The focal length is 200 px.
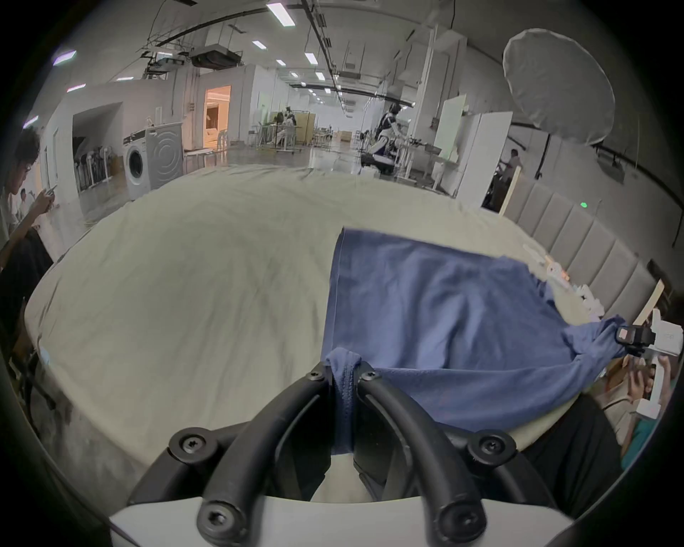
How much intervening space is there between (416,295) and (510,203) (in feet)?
4.442

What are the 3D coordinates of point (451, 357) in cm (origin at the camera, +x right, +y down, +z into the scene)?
(13.4, 10.2, 21.3)

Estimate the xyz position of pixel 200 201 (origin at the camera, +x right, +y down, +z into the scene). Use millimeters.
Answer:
(-415, -212, 473)

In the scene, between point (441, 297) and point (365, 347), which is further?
point (441, 297)

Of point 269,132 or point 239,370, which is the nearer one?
point 239,370

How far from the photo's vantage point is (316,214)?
1.567 feet

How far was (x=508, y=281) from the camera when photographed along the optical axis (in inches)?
14.54

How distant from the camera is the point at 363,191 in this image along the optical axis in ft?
2.349

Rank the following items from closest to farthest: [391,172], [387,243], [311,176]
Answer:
1. [387,243]
2. [311,176]
3. [391,172]

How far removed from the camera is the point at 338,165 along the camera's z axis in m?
3.948

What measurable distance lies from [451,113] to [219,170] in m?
4.513

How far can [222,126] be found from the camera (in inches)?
185.19

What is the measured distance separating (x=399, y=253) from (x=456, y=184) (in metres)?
3.822

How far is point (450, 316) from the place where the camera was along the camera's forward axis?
265 mm

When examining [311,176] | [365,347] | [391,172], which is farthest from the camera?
[391,172]

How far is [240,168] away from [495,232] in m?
1.223

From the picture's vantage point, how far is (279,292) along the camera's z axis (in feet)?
0.866

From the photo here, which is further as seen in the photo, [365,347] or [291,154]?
[291,154]

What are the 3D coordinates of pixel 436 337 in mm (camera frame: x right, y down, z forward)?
(119, 80, 232)

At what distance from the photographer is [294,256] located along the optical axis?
1.082 feet

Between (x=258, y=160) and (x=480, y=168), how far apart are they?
4185 mm

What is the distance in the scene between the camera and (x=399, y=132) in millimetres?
3358

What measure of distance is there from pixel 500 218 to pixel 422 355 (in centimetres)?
129.4
